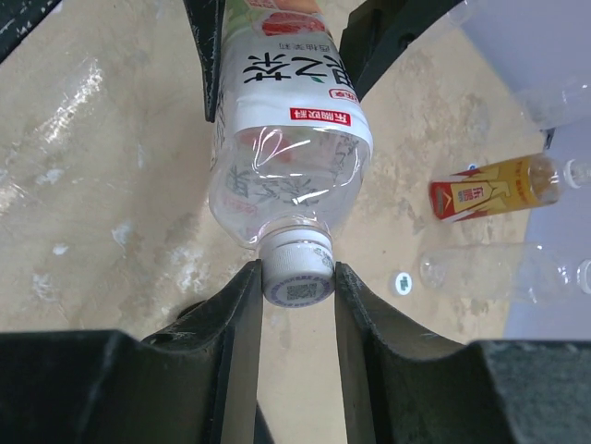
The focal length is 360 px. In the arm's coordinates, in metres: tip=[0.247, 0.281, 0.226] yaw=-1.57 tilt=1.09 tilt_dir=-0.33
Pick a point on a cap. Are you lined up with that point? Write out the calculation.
Cap: at (296, 256)
Going straight down, the gripper lands at: (299, 271)
Error right in the image ~ -0.006 m
Error up in the image ~ 0.006 m
Image right, in the arm's axes = (cos(yaw), sin(yaw)) = (cos(-1.57), sin(-1.57)) = (0.001, -1.000)
Image up, in the arm's axes = (-sin(yaw), cos(yaw)) = (1.000, 0.001)
Move = error right * image right + error up * image up = -0.006 * (0.001, -1.000) + 0.006 * (1.000, 0.001) = (0.006, 0.006) m
Target = tip + move = (0.247, 0.281) + (0.006, 0.006) = (0.253, 0.287) m
Distance to move = sqrt(0.006**2 + 0.006**2) = 0.008 m
Lined up (within 0.02 m)? 0.008 < 0.02, so yes
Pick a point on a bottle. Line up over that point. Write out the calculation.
Bottle: at (294, 143)
Going straight down, the gripper lands at: (299, 271)
Error right in the image ~ -0.004 m
Error up in the image ~ 0.053 m
Image right, in the arm's axes = (cos(yaw), sin(yaw)) = (cos(-1.57), sin(-1.57)) = (0.001, -1.000)
Image up, in the arm's axes = (-sin(yaw), cos(yaw)) = (1.000, 0.001)
Move = error right * image right + error up * image up = -0.004 * (0.001, -1.000) + 0.053 * (1.000, 0.001) = (0.053, 0.004) m
Target = tip + move = (0.247, 0.281) + (0.053, 0.004) = (0.300, 0.285) m
Distance to move = sqrt(0.053**2 + 0.004**2) = 0.053 m
Already lined up (within 0.02 m)? 0.053 >= 0.02, so no
